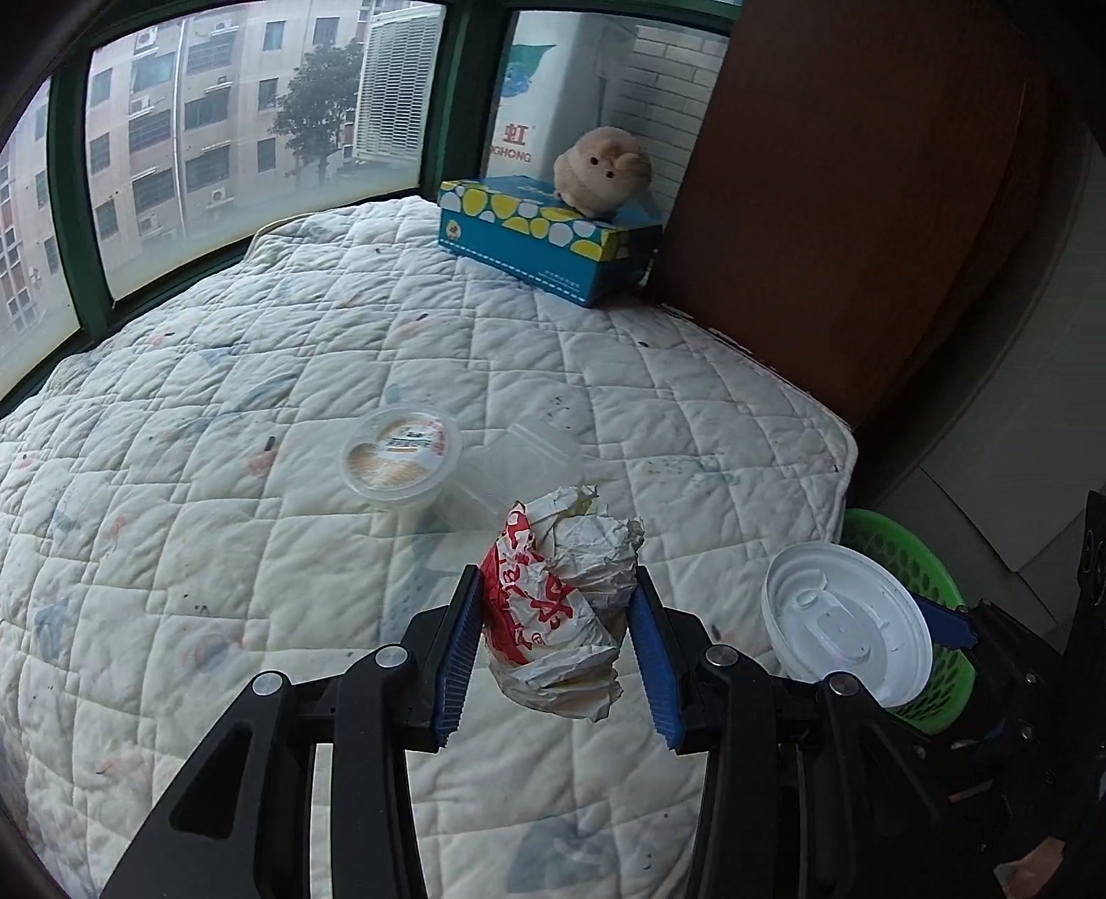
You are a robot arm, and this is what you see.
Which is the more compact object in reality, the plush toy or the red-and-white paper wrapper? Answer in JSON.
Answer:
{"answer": "red-and-white paper wrapper"}
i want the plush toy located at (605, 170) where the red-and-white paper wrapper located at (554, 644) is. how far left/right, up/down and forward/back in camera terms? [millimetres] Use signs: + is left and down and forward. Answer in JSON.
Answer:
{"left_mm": 47, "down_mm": 312, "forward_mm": -214}
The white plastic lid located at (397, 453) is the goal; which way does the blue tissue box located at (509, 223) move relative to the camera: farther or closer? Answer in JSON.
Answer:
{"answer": "closer"}
